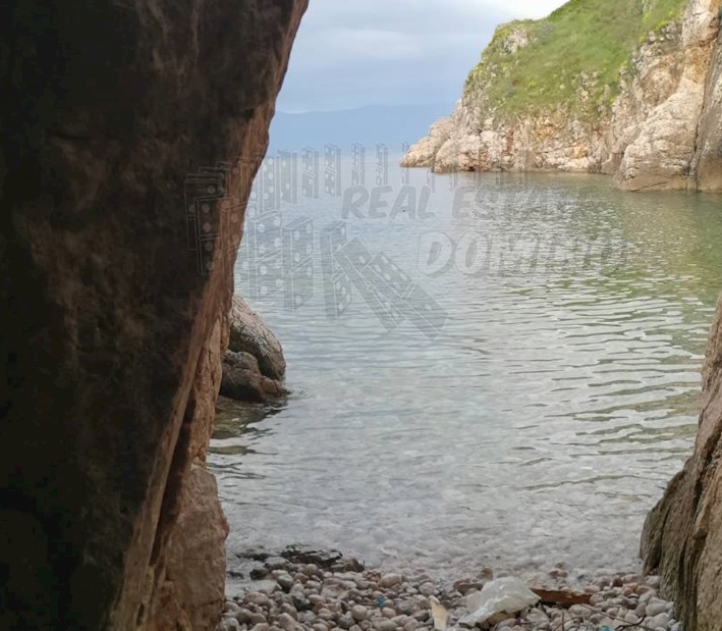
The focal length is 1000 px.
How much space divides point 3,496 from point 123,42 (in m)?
1.16

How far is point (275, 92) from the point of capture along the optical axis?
2.86 metres

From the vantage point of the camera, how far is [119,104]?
2521 mm

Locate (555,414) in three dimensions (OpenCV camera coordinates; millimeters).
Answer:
(2261, 1141, 11642)

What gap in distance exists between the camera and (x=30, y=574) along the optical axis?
2.52m

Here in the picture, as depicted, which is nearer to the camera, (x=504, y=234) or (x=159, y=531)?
(x=159, y=531)

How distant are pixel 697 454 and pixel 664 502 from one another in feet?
3.55

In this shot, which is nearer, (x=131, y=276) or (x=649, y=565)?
(x=131, y=276)

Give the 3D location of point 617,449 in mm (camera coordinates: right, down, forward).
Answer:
(2599, 1345, 10144)

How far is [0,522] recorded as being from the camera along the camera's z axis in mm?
2523

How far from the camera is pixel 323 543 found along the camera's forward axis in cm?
840

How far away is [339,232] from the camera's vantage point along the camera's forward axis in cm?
3623

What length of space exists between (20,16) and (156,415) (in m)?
1.05

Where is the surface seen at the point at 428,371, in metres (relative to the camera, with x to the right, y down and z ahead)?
(0.95, 0.78, 14.12)

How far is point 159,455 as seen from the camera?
261 centimetres

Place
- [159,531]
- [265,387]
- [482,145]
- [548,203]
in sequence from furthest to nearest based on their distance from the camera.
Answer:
[482,145], [548,203], [265,387], [159,531]

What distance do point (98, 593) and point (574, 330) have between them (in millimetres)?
14140

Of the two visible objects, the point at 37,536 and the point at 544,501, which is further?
the point at 544,501

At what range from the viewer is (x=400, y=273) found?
2414cm

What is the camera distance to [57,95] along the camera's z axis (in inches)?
98.1

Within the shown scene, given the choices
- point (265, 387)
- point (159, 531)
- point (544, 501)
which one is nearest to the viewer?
point (159, 531)

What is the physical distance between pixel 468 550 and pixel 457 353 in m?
7.19

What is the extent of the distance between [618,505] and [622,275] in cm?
1303
